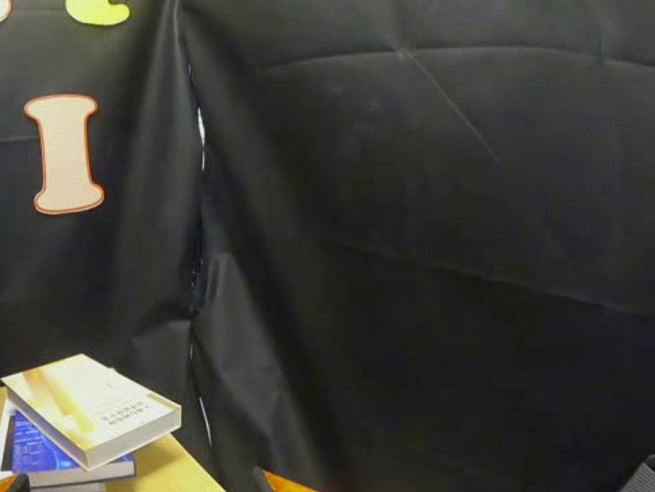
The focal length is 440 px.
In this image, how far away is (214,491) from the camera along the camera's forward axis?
50.1cm

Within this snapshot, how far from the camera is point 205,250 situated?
1.018 meters

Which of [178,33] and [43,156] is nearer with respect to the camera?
[43,156]

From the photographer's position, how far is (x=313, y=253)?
2.618ft

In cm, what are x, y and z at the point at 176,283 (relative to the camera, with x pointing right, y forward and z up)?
(-35.7, 97.7, -9.9)

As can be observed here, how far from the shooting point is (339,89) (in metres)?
0.686

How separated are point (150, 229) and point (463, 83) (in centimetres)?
76.7

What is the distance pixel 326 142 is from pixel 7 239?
0.656 meters

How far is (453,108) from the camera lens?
56.9 centimetres

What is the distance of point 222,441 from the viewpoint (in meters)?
0.947

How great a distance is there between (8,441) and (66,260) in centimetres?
47.8

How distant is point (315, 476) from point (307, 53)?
0.965 meters

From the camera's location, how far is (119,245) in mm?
915

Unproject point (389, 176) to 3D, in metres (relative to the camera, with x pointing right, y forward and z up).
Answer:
(0.101, 0.656, 0.118)

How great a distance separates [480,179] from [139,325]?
2.732 feet

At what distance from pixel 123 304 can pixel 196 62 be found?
2.295 ft

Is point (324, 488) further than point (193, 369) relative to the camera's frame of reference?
No

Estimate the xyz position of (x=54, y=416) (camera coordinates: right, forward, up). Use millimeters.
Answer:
(-359, 461, -270)

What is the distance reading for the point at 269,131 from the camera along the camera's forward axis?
0.820 m

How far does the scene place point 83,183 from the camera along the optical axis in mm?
825

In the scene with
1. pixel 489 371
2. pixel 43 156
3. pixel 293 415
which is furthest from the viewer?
pixel 293 415

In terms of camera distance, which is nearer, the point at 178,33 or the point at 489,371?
the point at 489,371

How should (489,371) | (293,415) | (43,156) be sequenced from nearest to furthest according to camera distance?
(489,371) < (43,156) < (293,415)
